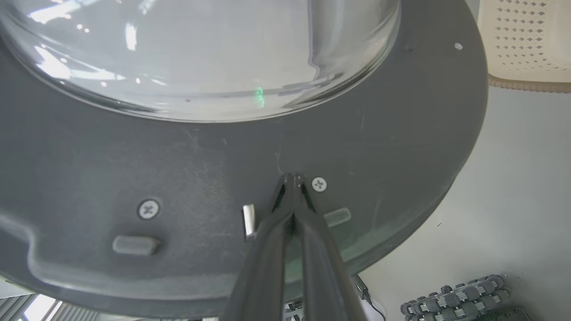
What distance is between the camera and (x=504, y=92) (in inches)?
14.45

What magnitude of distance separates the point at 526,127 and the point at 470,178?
0.133 meters

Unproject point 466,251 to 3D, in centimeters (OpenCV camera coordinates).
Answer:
(37.0, 18.7, 43.2)

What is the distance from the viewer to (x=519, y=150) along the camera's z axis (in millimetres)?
344

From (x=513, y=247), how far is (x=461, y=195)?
0.125m

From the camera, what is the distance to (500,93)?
0.375 m

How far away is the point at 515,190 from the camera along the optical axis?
348mm

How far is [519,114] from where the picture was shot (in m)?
0.344

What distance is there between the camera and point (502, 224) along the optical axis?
1.203ft

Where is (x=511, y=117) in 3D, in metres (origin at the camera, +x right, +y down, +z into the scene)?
(0.388, -0.074, 0.356)

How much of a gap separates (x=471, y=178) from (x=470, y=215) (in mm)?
75

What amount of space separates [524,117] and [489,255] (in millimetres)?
252

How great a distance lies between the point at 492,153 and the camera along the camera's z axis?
388 mm

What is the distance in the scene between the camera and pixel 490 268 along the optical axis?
38.1 cm
